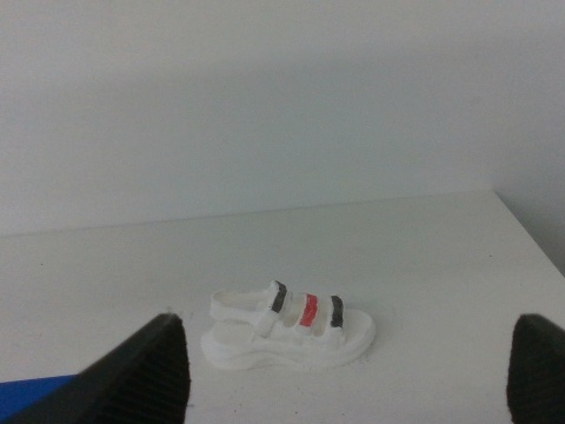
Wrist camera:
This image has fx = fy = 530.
proximity winner the spot at 560,283 vs the spot at 465,140 ... spot at 560,283
the spot at 151,297 to the spot at 265,66 straight line (cm) ... 27.4
real distance the spot at 465,140 to the spot at 484,250 (cm) ... 16.1
sensor-to-spot at 265,66 distance (cm) ... 58.8
the spot at 151,297/the spot at 64,67 farther from lens ... spot at 64,67
